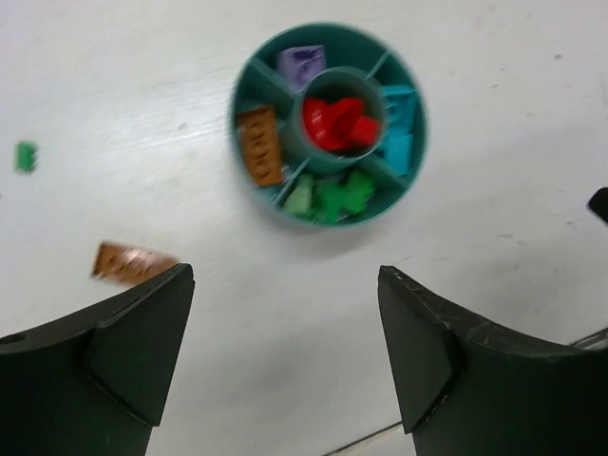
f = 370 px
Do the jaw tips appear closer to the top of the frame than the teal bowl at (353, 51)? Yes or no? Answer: No.
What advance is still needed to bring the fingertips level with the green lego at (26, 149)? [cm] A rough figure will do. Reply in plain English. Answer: Along the tool axis, the green lego at (26, 149) sits beyond the tool tip by 17cm.
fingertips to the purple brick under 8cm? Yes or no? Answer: no
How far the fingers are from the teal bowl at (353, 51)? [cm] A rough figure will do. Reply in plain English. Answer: Measured from the fingertips, the teal bowl is 22cm away.
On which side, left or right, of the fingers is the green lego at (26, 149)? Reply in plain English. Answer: With the gripper as reference, the green lego at (26, 149) sits to the left.
